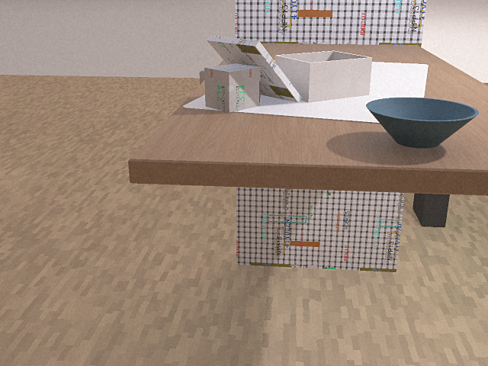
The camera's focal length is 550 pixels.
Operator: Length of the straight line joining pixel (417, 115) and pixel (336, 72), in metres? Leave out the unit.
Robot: 0.212
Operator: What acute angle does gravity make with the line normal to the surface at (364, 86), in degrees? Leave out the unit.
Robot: 90
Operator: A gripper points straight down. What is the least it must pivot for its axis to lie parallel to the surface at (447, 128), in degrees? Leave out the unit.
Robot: 43
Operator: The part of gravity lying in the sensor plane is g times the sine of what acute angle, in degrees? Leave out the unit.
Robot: 69
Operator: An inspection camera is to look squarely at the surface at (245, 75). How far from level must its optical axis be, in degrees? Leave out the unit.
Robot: 0
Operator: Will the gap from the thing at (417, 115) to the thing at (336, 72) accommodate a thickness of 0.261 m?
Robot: No.
